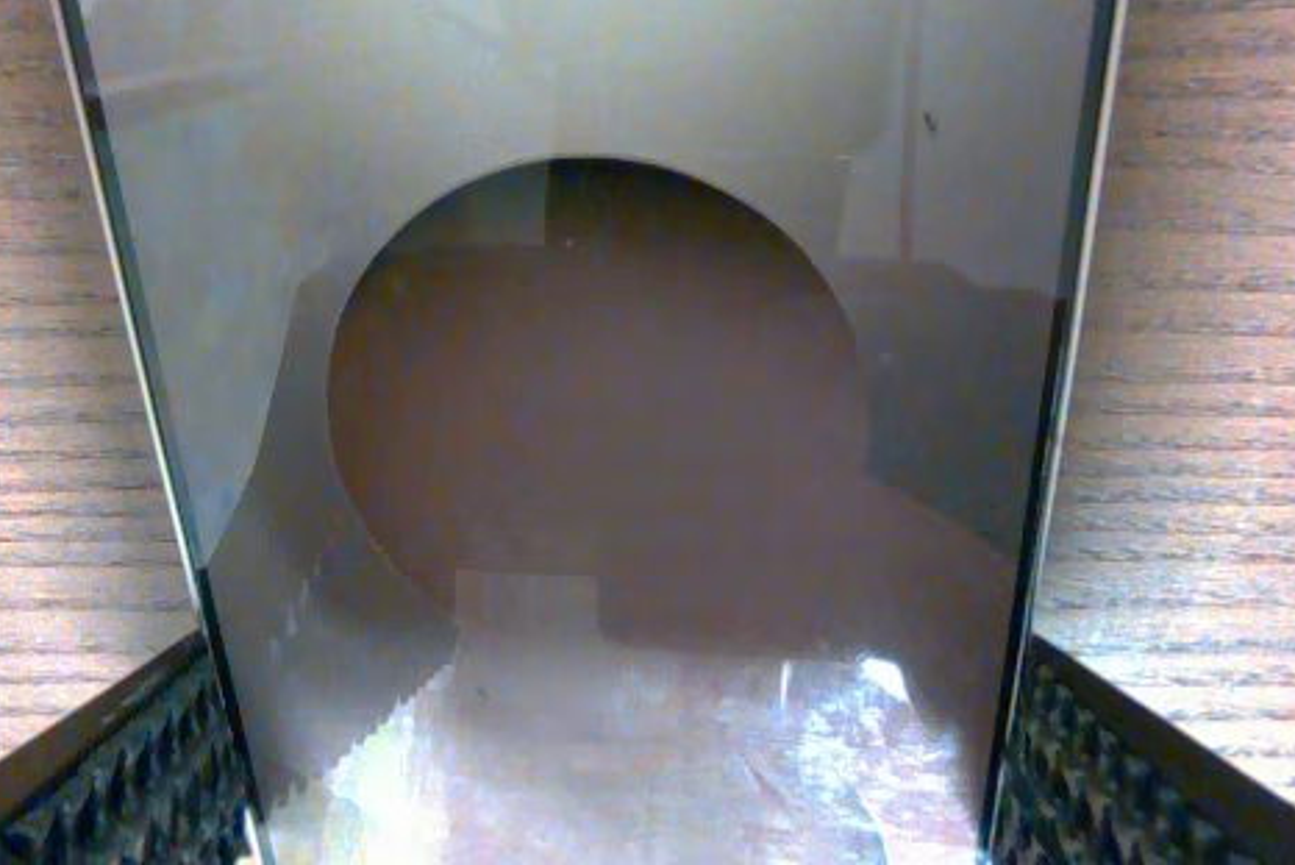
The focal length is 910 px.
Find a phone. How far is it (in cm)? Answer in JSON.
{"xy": [598, 146], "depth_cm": 6.8}
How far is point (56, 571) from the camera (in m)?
0.093
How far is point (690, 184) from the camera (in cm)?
6.9
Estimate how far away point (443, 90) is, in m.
0.067
